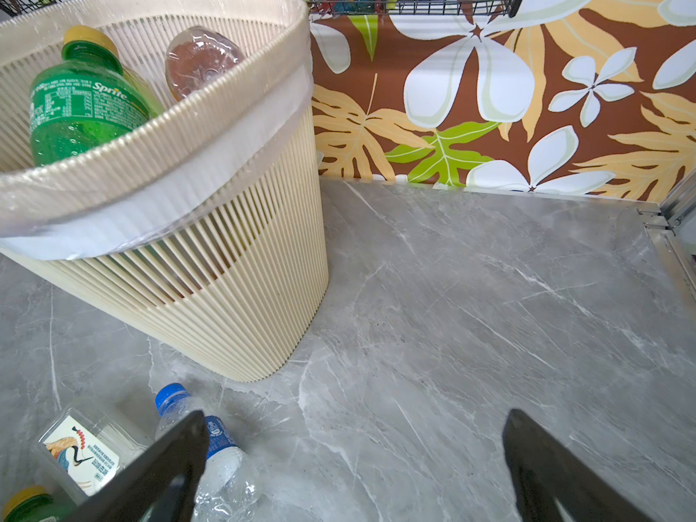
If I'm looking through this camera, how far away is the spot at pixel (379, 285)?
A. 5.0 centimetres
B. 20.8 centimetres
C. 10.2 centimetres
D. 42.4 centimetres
D
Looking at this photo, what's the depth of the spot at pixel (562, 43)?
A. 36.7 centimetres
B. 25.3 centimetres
A
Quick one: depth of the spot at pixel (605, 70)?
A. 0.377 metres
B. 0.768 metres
A
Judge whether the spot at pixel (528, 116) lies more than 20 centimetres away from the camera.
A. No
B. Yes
B
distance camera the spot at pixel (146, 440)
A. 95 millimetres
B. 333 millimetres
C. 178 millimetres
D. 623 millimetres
B
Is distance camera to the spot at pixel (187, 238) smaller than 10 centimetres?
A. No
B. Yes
A
